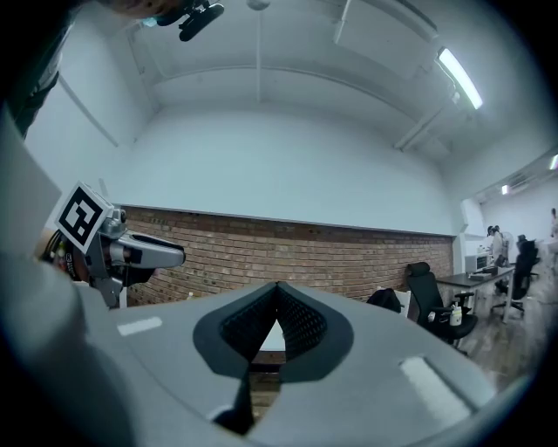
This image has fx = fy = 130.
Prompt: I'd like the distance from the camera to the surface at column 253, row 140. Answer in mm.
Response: ~1224 mm

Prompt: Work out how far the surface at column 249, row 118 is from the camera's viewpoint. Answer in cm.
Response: ~131.6 cm

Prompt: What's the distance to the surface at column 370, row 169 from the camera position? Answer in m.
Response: ~1.317 m

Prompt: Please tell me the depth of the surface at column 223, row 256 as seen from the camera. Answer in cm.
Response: ~105.9 cm

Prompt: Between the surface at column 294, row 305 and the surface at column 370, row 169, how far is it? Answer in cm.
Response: ~175.5 cm

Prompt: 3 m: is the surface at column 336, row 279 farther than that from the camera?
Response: nope

